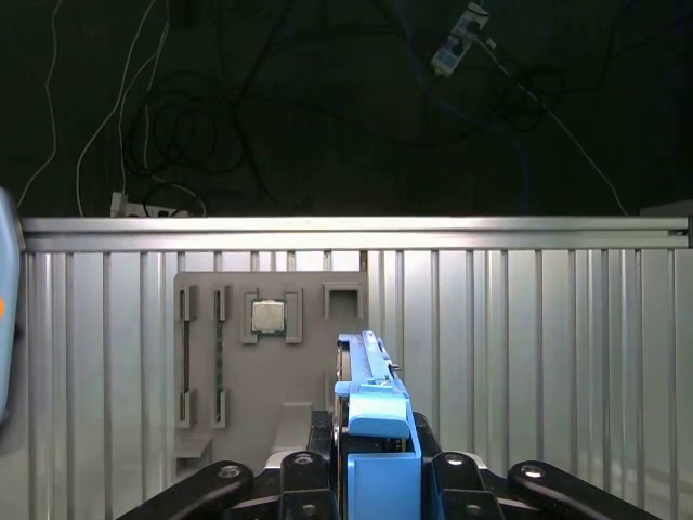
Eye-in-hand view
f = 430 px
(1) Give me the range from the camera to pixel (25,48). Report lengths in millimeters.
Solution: 1291 millimeters.
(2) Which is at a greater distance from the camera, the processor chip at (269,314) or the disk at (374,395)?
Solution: The processor chip.
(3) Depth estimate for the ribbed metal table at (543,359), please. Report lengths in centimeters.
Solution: 48.7 centimeters.
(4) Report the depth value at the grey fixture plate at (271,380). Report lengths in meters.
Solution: 0.459 meters.
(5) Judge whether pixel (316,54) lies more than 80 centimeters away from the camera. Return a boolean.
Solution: True
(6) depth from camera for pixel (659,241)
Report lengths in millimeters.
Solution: 495 millimeters.
